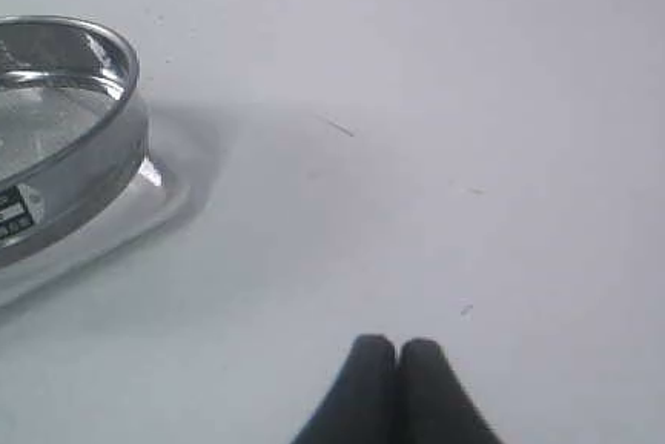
By how much should the gripper move forward to bring its tips level with the sieve? 35.8 cm.
By how much, and which way, is the sieve off to the side of the gripper? Left 23.3 cm.
